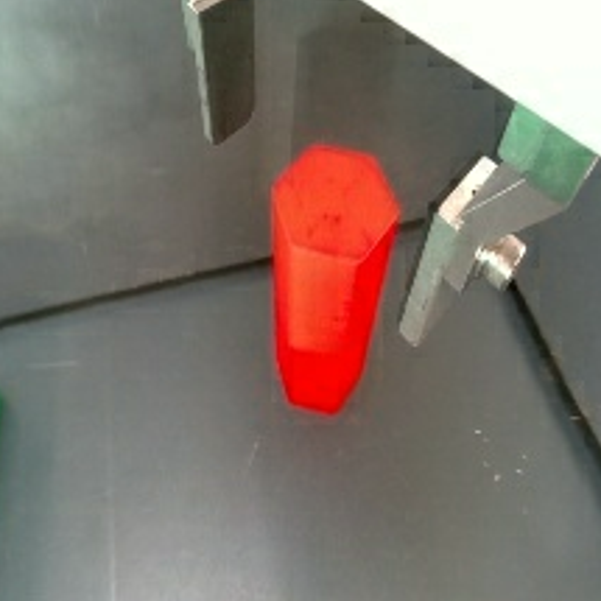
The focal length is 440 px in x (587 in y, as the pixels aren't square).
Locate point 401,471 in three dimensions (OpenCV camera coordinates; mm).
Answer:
(52, 67, 231)

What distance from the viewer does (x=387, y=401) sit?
0.248 m

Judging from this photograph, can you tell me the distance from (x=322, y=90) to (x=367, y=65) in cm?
3.1

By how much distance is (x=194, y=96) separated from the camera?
254 millimetres

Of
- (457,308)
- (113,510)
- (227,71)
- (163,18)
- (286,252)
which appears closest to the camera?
(227,71)

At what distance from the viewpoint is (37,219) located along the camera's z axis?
247 millimetres

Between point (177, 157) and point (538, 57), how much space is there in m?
0.221

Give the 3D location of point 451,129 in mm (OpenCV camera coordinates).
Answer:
(99, -84, 290)

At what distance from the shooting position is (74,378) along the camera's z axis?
247 mm

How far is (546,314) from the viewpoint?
10.22 inches

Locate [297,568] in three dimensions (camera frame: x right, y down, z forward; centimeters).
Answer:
(-0.1, 9.6, 20.9)

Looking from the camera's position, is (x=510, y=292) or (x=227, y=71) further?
(x=510, y=292)

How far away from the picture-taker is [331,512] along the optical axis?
0.723 ft

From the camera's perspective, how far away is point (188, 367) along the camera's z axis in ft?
0.830

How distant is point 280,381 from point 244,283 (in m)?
0.057

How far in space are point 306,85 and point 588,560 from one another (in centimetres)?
24.1

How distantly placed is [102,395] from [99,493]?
4.2cm

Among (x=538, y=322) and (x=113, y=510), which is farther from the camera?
(x=538, y=322)

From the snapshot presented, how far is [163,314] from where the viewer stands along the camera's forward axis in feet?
0.879

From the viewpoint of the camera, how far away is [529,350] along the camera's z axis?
0.874 ft

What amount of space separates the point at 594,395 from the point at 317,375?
0.149m

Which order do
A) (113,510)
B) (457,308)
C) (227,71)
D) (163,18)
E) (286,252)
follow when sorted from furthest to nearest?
1. (457,308)
2. (163,18)
3. (113,510)
4. (286,252)
5. (227,71)
